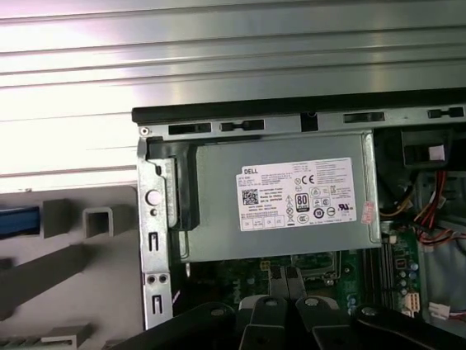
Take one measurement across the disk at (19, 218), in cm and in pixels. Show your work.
Actual span ≈ 2.5 cm
Endpoints: (18, 208), (21, 234)
Span in the image = √((21 - 18)² + (234 - 208)²) = 26 px
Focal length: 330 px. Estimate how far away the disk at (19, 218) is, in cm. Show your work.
Depth = focal length · actual span / span in the image = 330 · 2.5 / 26 = 31.7 cm
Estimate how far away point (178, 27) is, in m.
0.378
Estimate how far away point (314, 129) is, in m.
0.210
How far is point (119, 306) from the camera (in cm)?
35.8
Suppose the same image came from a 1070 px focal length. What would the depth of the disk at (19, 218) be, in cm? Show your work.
Depth = focal length · actual span / span in the image = 1070 · 2.5 / 26 = 102.9 cm
